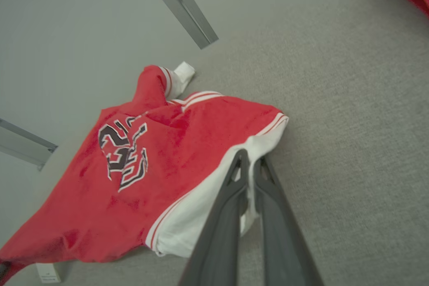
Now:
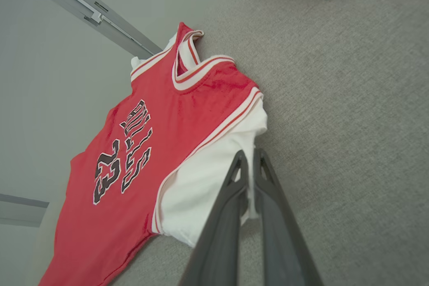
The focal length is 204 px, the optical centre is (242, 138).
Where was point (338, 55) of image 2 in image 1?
out of view
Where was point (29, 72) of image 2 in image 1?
[73, 13]
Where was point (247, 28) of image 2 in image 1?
[343, 45]
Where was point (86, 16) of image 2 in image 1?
out of view
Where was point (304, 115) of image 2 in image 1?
[409, 168]
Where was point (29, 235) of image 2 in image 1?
[29, 171]
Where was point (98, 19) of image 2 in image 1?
out of view
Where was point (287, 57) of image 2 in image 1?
[395, 96]
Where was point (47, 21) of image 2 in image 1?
out of view
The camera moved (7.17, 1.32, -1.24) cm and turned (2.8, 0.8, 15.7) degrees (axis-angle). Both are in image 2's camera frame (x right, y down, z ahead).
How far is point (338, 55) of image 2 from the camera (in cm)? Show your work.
Match in image 1: out of view, so can't triangulate
Estimated depth ~ 15.7 cm
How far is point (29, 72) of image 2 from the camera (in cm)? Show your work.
Match in image 1: (73, 13)
Lens distortion: too large to triangulate
Estimated depth ~ 59.9 cm
